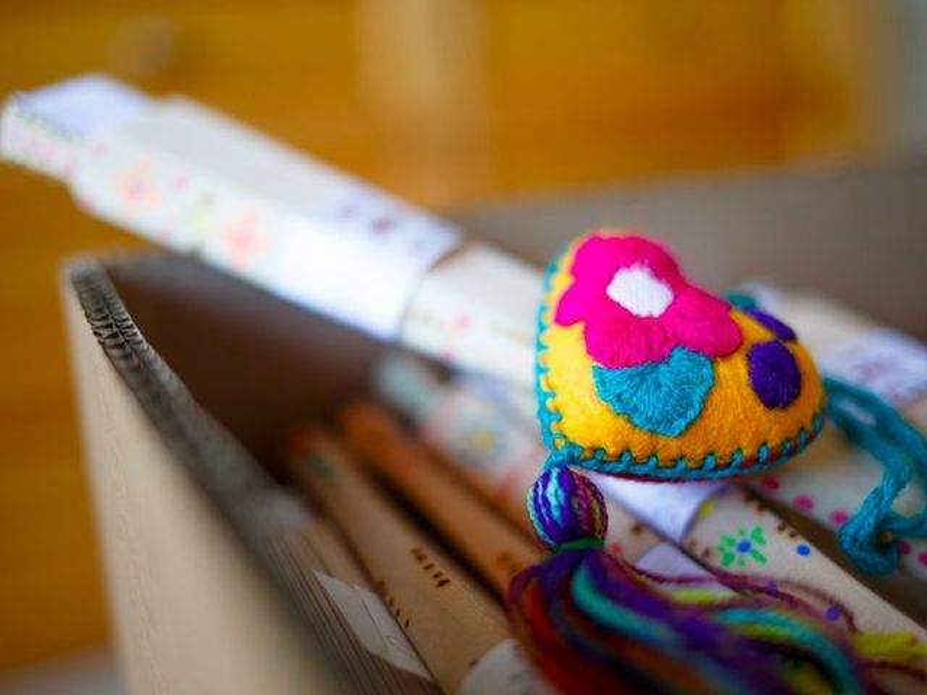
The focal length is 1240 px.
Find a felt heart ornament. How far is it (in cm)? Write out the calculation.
Position in the image: (664, 371)
Edges: (542, 310), (808, 440)
Size in pixels = sqrt((808 - 542)^2 + (440 - 310)^2) = 296 px
Actual size ≈ 7.0 cm
Depth = focal length * actual size / size in pixels = 1240 * 7.0 / 296 = 29.3 cm
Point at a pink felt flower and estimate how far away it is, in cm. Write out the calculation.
Position in the image: (640, 304)
Edges: (572, 274), (739, 345)
Size in pixels = sqrt((739 - 572)^2 + (345 - 274)^2) = 181 px
Actual size ≈ 4.4 cm
Depth = focal length * actual size / size in pixels = 1240 * 4.4 / 181 = 30.1 cm
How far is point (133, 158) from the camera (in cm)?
36.4
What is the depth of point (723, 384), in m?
0.291
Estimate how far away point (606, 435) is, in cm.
28.5
